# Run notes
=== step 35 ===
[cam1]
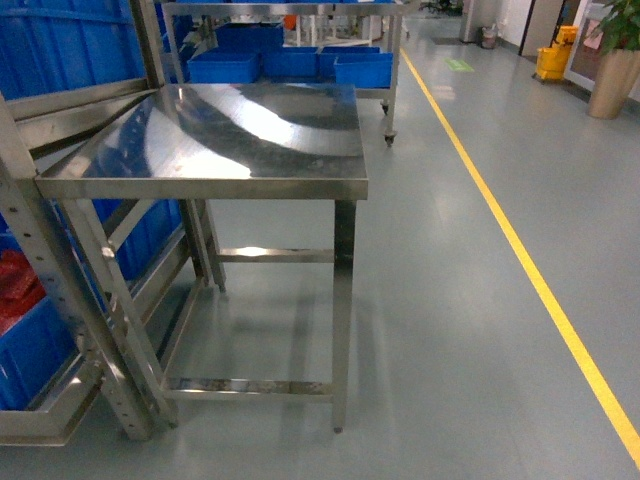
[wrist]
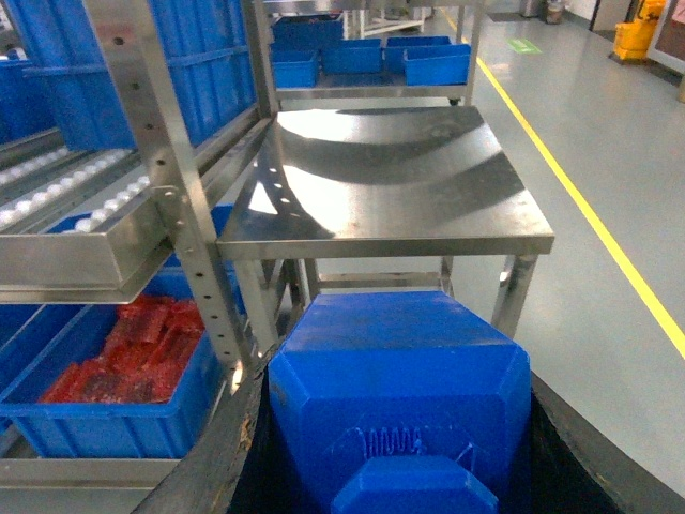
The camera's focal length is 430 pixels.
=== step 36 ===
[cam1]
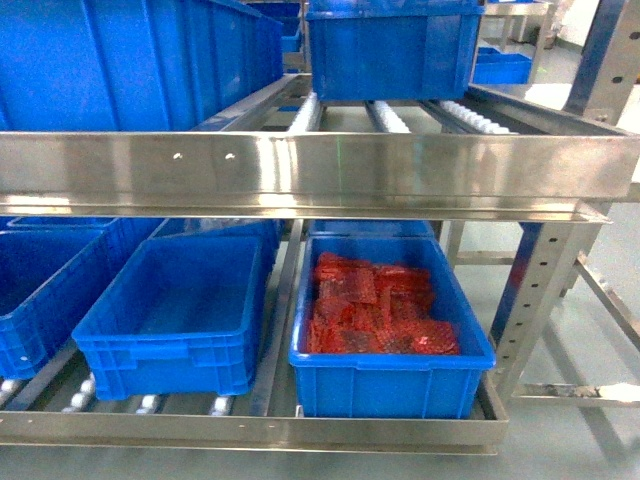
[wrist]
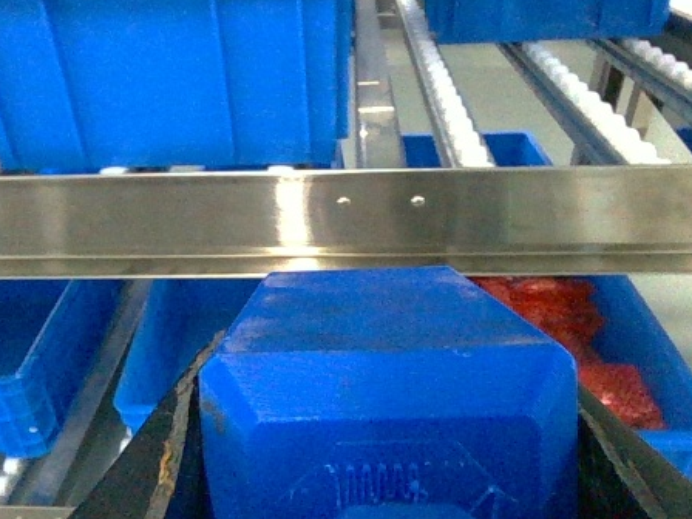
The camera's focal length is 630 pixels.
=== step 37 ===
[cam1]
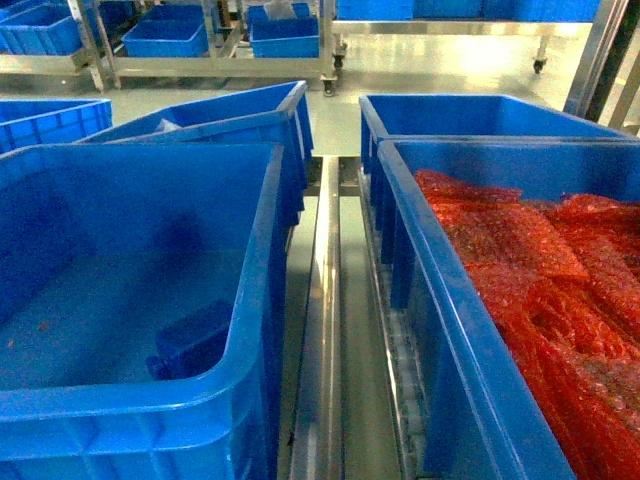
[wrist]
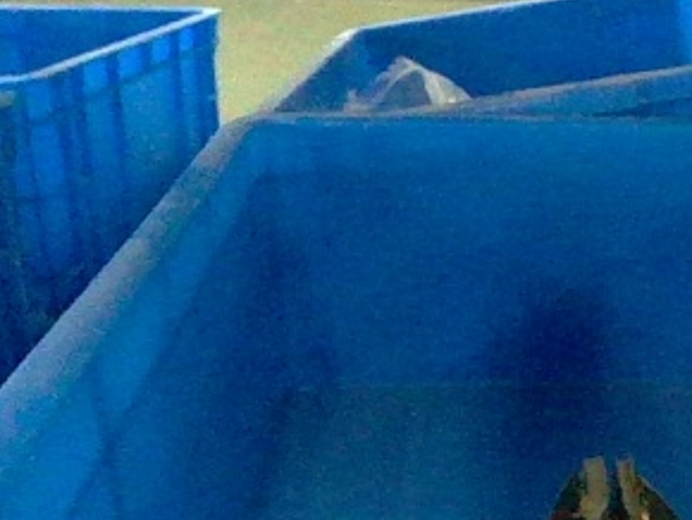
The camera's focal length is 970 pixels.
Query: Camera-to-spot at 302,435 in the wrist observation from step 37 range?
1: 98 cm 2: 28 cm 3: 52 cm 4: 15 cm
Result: 3
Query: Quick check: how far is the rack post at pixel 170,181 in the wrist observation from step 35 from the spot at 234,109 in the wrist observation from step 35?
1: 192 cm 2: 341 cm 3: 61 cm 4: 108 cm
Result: 3
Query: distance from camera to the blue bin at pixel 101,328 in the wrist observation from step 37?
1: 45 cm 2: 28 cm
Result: 2
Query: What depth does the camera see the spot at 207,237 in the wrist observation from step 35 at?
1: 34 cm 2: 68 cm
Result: 2
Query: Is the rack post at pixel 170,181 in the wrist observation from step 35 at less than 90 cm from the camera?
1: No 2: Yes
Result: 2
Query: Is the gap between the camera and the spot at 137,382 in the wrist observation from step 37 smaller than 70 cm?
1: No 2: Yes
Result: 2
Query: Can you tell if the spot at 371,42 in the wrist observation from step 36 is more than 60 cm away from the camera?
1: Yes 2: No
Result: 1
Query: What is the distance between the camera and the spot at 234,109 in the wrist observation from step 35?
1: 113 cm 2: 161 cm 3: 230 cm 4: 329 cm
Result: 1
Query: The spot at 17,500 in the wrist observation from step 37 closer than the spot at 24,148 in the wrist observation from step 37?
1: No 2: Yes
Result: 2
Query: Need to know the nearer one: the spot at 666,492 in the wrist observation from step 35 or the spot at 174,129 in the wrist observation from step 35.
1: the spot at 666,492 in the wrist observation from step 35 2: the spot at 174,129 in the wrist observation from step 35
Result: 1
